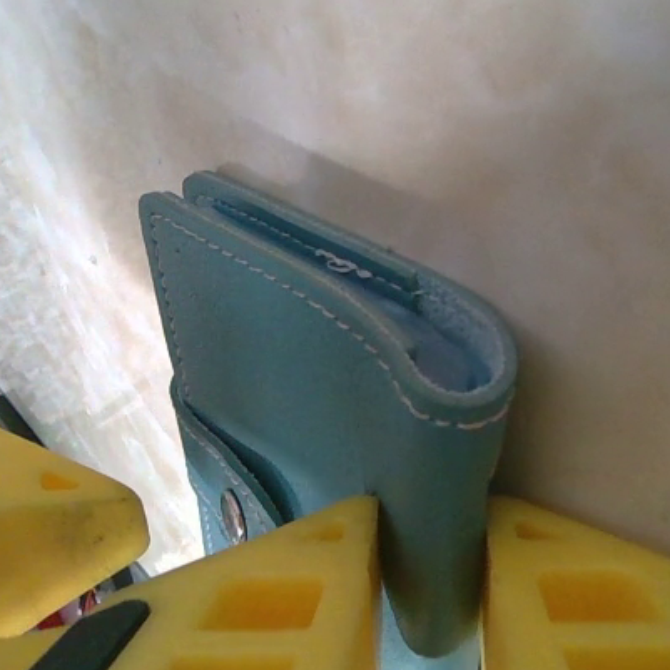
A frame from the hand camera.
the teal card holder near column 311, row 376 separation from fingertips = 0.03 m
